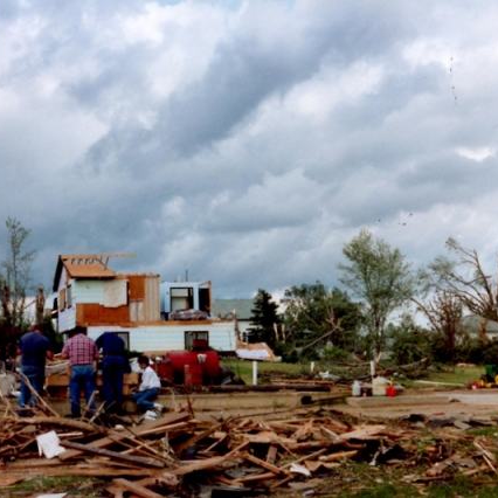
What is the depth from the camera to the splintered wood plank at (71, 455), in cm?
1135.9
